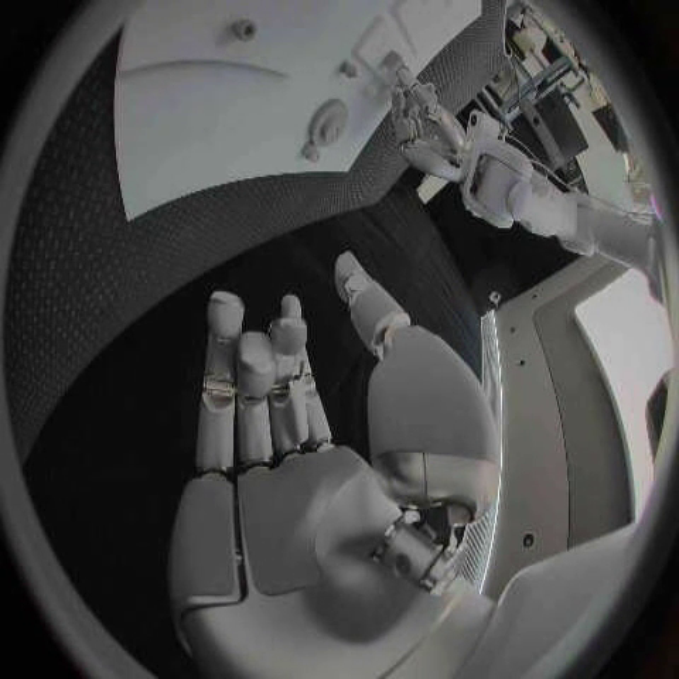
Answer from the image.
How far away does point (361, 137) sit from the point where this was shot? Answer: 27.5 centimetres
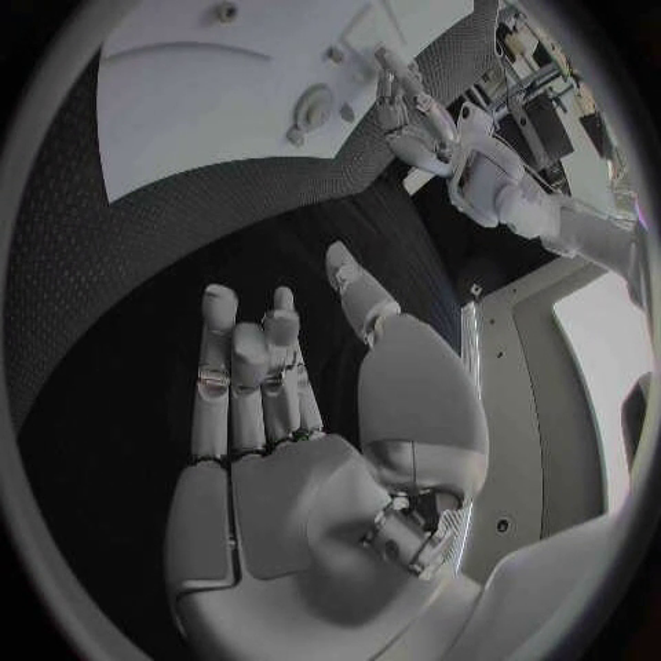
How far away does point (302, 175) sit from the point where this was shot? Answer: 32.7 centimetres
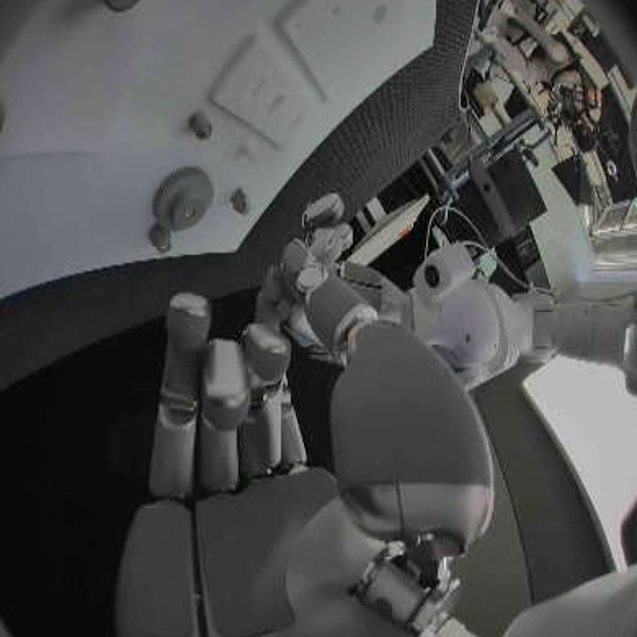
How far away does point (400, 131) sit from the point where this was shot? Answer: 36.0 centimetres
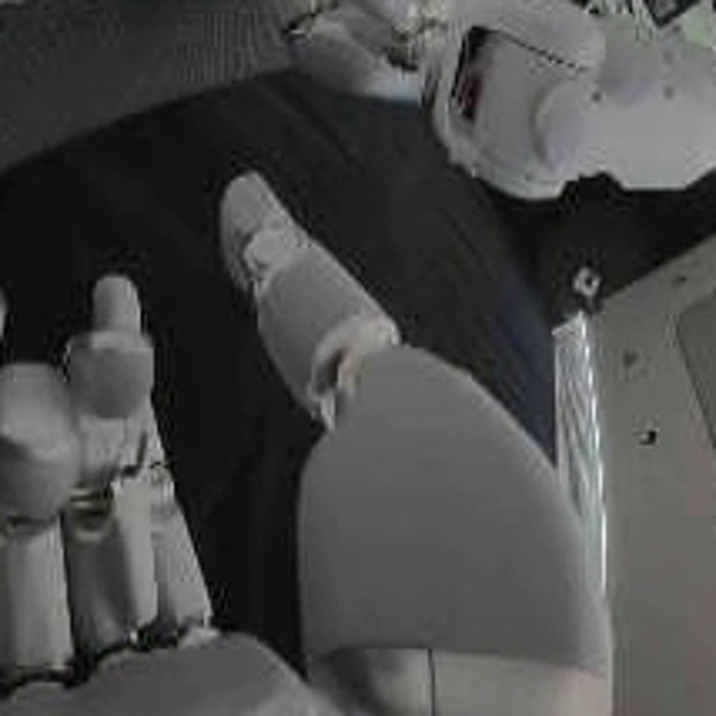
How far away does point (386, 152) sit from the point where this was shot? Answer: 215.1 centimetres
